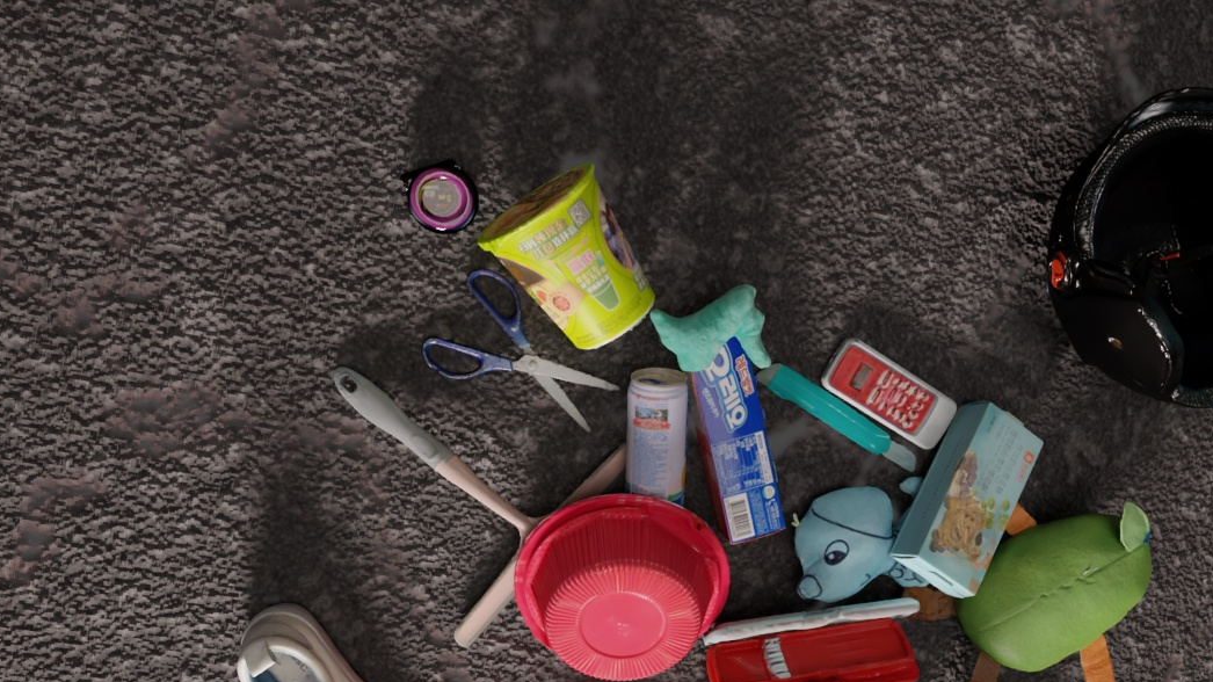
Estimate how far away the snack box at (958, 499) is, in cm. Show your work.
Edges: (1010, 413), (930, 584)
True size across the view ~ 17.8 cm
Size in pixels = sqrt((1010 - 930)**2 + (584 - 413)**2) = 189 px
Focal length ~ 1060 px
Depth = focal length * true size / size in pixels = 1060 * 17.8 / 189 = 99.8 cm
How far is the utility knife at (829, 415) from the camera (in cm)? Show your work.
Edges: (762, 369), (916, 463)
True size across the view ~ 17.0 cm
Size in pixels = sqrt((916 - 762)**2 + (463 - 369)**2) = 180 px
Depth = focal length * true size / size in pixels = 1060 * 17.0 / 180 = 100.1 cm
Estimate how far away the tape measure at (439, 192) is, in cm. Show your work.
Edges: (433, 163), (452, 233)
True size across the view ~ 5.9 cm
Size in pixels = sqrt((452 - 433)**2 + (233 - 163)**2) = 73 px
Depth = focal length * true size / size in pixels = 1060 * 5.9 / 73 = 85.7 cm
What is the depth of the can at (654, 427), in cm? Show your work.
Edges: (659, 367), (654, 497)
True size across the view ~ 11.4 cm
Size in pixels = sqrt((659 - 654)**2 + (497 - 367)**2) = 130 px
Depth = focal length * true size / size in pixels = 1060 * 11.4 / 130 = 93.0 cm
